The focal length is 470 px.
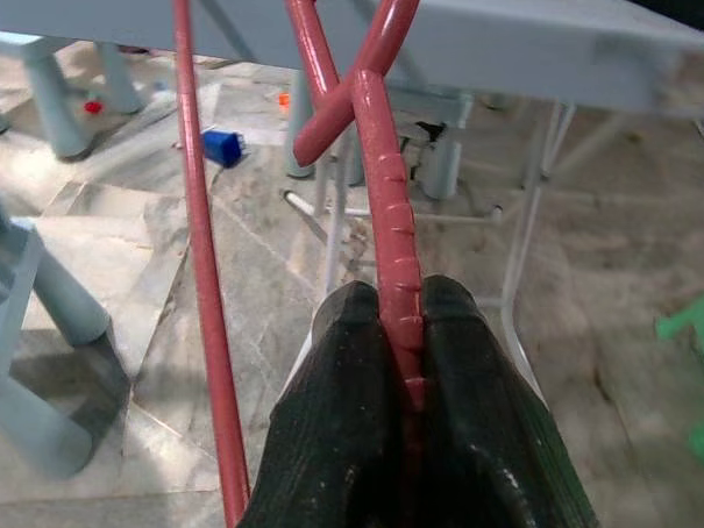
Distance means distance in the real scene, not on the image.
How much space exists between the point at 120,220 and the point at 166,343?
0.390 m

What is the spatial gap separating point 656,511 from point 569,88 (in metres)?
0.882

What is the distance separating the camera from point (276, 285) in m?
1.063

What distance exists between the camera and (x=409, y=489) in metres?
0.067

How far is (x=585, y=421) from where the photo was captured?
2.994 feet

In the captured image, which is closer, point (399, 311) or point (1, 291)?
point (399, 311)

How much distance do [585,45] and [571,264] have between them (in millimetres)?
1059

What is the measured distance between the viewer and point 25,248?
71.4 cm

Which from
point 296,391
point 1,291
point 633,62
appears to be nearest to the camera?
point 296,391

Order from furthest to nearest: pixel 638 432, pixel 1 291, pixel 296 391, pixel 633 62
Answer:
1. pixel 638 432
2. pixel 1 291
3. pixel 633 62
4. pixel 296 391

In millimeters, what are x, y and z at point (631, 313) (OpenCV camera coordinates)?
(665, 118, 1111)

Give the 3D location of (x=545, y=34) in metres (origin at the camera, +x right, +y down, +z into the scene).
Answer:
(0.097, -0.116, 0.235)

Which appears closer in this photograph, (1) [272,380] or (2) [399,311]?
(2) [399,311]

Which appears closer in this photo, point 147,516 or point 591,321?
point 147,516

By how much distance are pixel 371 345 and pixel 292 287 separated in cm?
100.7

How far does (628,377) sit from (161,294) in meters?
1.016

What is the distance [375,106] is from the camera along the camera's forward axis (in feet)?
0.280

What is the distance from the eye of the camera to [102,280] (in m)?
1.028

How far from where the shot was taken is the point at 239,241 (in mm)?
1141

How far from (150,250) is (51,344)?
286mm

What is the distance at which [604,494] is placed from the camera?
830 mm

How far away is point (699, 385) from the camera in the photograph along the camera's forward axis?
0.997 meters

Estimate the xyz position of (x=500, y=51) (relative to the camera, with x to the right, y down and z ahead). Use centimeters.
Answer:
(7.7, -11.0, 24.2)
